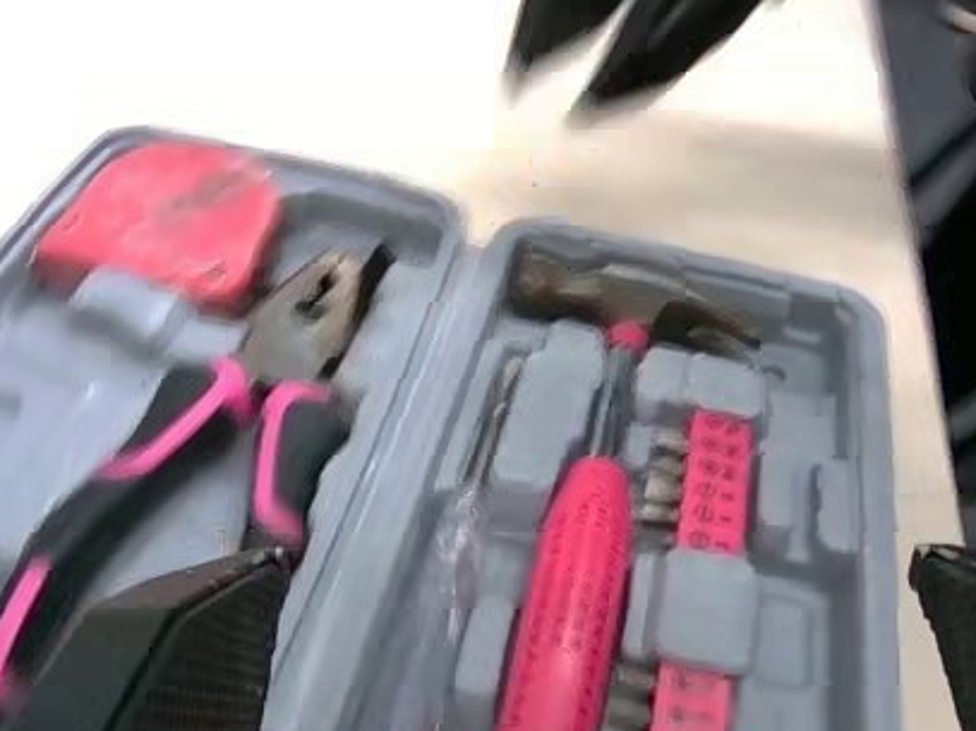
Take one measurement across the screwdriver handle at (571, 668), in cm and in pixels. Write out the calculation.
Physical span ≈ 2.1 cm
Edge pixels: (511, 660), (608, 674)
Span in pixels = √((608 − 511)² + (674 − 660)²) = 98 px
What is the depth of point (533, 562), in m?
0.22
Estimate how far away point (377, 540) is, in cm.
21.2
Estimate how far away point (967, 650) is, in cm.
9.2
